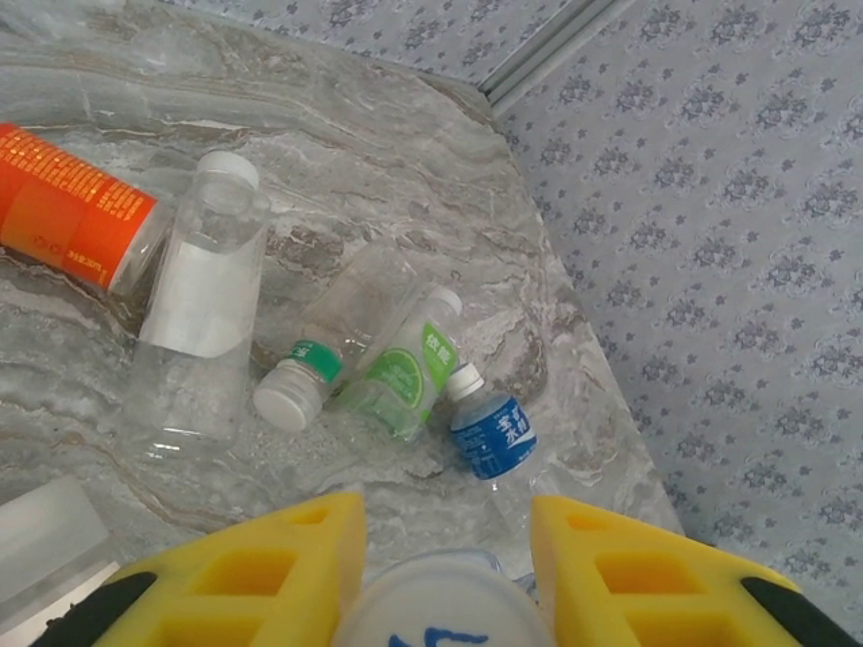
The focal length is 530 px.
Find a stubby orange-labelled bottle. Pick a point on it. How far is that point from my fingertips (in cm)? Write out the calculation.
Where the fingertips would meet: at (445, 523), depth ≈ 9.3 cm
Stubby orange-labelled bottle: at (76, 219), depth ≈ 26.3 cm
Forward = object depth − fingertip depth = 26.3 − 9.3 = 17.0 cm
Right of the fingertips ≈ -18.3 cm
Down from the fingertips ≈ -8.8 cm
Total distance = √(forward² + right² + down²) = √(17.0² + (-18.3)² + (-8.8)²) = 26.5 cm
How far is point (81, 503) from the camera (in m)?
0.233
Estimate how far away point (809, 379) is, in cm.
62.4
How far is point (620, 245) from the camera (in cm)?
74.1
